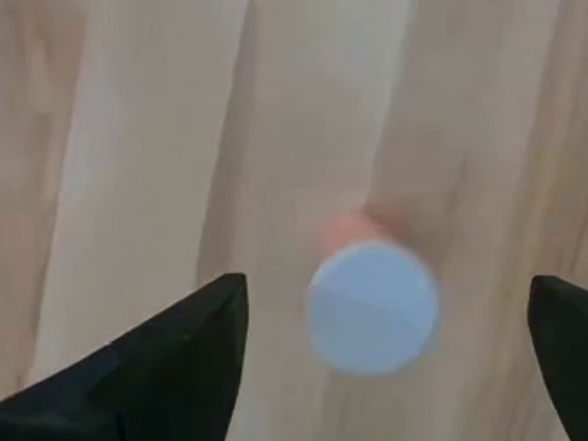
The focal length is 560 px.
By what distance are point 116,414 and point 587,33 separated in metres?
0.161

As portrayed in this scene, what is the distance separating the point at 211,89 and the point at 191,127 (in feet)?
0.041

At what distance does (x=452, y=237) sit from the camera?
0.553 feet

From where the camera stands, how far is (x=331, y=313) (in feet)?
0.367

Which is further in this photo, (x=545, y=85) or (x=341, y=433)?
(x=341, y=433)

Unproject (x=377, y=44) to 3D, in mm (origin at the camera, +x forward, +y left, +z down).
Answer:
(158, -24, -51)

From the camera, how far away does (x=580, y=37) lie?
15.7cm

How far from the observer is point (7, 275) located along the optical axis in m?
0.172

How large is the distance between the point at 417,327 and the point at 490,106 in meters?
0.082

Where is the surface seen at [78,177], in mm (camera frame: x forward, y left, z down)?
(167, 62, -13)

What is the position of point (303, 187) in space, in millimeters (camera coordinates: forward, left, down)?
(166, -3, -10)

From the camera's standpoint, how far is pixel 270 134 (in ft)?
0.537

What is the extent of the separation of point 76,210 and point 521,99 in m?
0.135

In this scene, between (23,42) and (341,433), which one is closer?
(23,42)

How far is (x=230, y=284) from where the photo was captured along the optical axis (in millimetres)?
102

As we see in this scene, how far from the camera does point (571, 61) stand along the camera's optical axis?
0.158 metres

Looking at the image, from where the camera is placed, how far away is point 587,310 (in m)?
0.084

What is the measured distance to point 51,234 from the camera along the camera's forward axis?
0.557 ft

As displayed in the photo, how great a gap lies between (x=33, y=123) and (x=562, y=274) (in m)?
0.164

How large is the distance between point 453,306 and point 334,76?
0.079 meters
